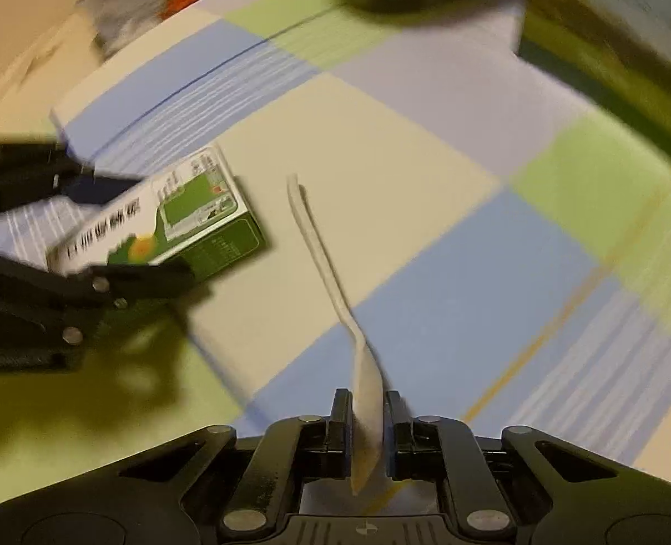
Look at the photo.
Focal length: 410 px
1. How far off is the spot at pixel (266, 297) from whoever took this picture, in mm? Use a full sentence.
The depth of the spot at pixel (266, 297) is 182 millimetres.
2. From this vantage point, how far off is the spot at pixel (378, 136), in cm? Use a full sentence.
The range from the camera to the spot at pixel (378, 136) is 21.5 centimetres.
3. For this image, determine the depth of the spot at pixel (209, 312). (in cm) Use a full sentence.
Relative to the camera, the spot at pixel (209, 312) sits at a depth of 18.2 centimetres.
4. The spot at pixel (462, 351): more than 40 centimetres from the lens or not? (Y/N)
N
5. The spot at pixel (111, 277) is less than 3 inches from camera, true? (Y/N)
N
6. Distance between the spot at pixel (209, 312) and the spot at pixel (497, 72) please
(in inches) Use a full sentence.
Between the spot at pixel (209, 312) and the spot at pixel (497, 72), the distance is 8.8 inches.
